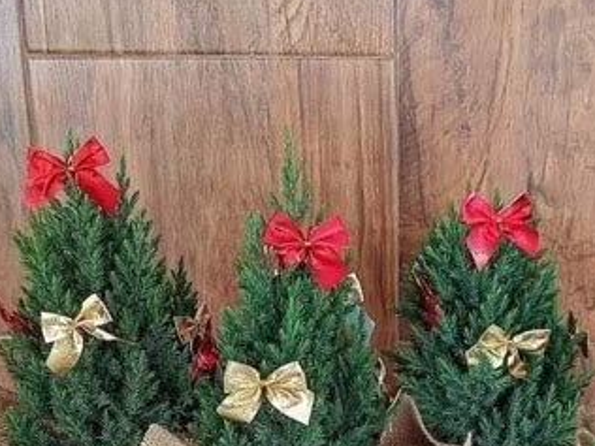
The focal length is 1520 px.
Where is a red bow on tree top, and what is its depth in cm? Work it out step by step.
Position in the image: (74, 170)
Endpoints: (27, 174), (117, 189)
Size in pixels = √((117 - 27)² + (189 - 174)²) = 91 px
Actual size ≈ 6.6 cm
Depth = focal length · actual size / size in pixels = 1520 · 6.6 / 91 = 110.2 cm
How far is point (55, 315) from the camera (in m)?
1.078
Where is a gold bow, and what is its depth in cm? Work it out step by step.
Position in the image: (260, 388)
Endpoints: (225, 390), (313, 394)
Size in pixels = √((313 - 225)² + (394 - 390)²) = 88 px
Actual size ≈ 5.9 cm
Depth = focal length · actual size / size in pixels = 1520 · 5.9 / 88 = 101.9 cm
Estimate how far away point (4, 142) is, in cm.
129.1
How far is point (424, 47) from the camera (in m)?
1.273
